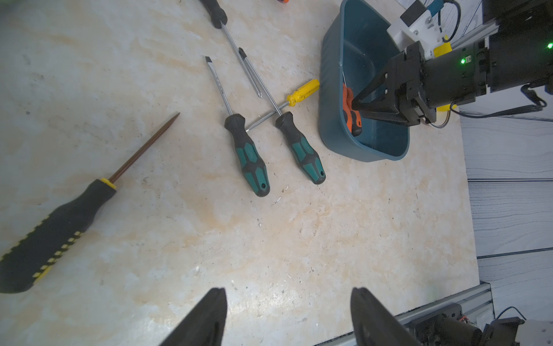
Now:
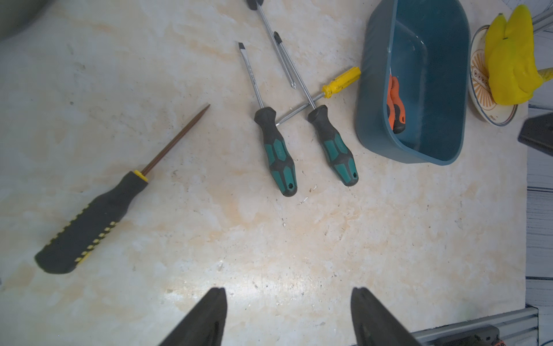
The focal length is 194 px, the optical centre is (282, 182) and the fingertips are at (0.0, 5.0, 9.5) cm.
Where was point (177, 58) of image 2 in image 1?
[144, 70]
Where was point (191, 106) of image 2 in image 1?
[160, 115]
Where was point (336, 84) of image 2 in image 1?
[298, 94]
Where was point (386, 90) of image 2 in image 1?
[341, 97]
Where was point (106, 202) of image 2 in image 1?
[70, 211]
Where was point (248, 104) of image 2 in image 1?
[218, 112]
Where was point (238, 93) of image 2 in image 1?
[207, 102]
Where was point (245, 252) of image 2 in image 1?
[222, 255]
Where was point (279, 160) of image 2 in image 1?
[251, 162]
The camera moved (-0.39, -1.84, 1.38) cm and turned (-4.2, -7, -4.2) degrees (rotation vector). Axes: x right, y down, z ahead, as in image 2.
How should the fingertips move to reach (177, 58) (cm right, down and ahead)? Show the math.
Match in image 1: (144, 70)
Lens distortion: small
Corrected for the turn = (144, 70) rotated by (4.2, 7, 4.2) degrees = (180, 51)
Parallax in y = 51 - 58 = -7 px, too small to triangulate
Depth ≈ 20.9 cm
Right of the camera ≈ -11.3 cm
Down from the camera ≈ -12.5 cm
From the fingertips = (right, down, depth) - fingertips = (-11.3, -12.5, 20.9) - (0.0, 5.0, 9.5) = (-11.3, -17.5, 11.4) cm
If I closed now, would that point be between the fingertips? no
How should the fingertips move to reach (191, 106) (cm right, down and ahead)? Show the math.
Match in image 1: (160, 115)
Lens distortion: small, but non-square pixels can throw off triangulation
Depth ≈ 21.2 cm
Right of the camera ≈ -10.0 cm
Down from the camera ≈ -7.8 cm
From the fingertips = (right, down, depth) - fingertips = (-10.0, -7.8, 21.2) - (0.0, 5.0, 9.5) = (-10.0, -12.8, 11.7) cm
If I closed now, would that point be between the fingertips? no
